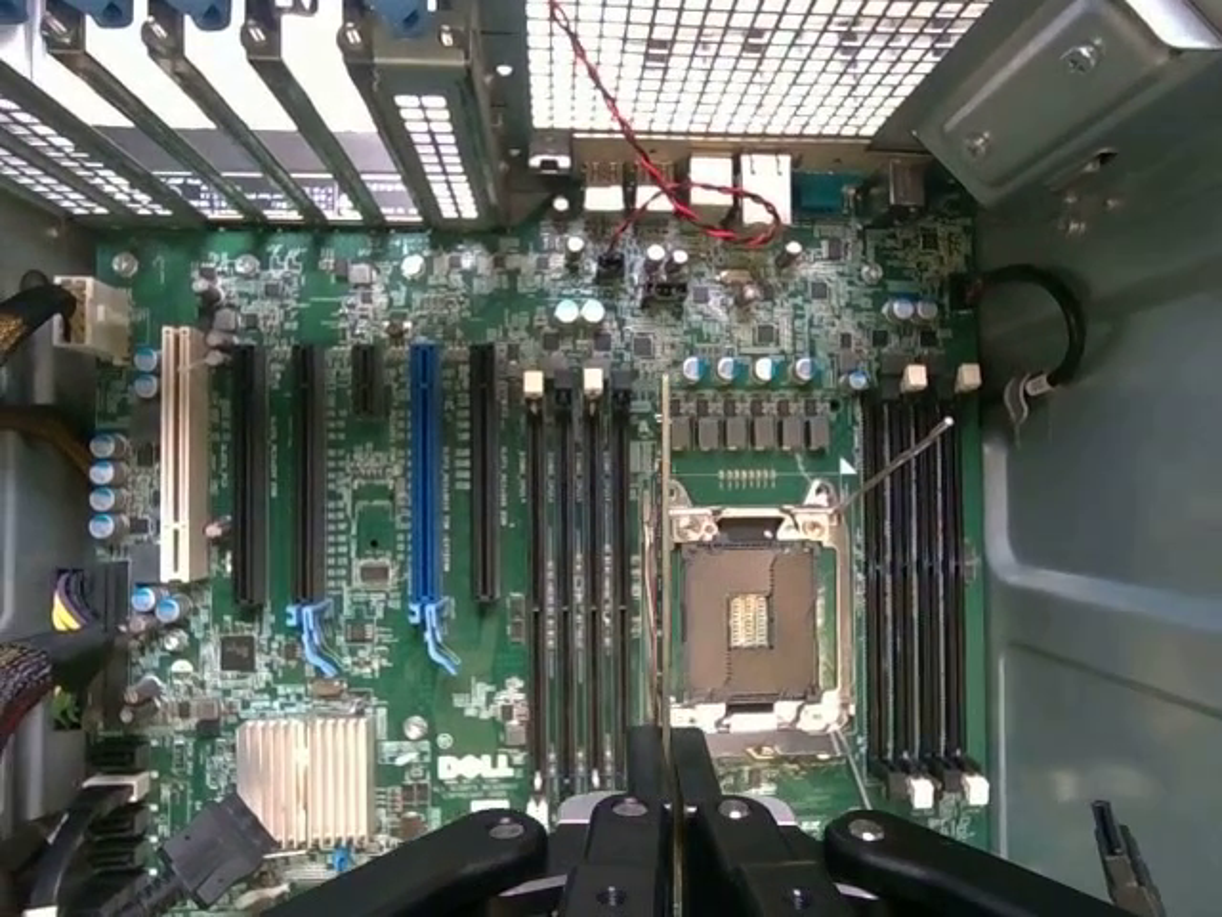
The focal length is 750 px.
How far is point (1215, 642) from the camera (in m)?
0.19
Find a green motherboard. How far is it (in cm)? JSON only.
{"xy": [422, 610], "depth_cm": 25.8}
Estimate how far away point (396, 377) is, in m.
0.27
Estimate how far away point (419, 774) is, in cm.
26.8
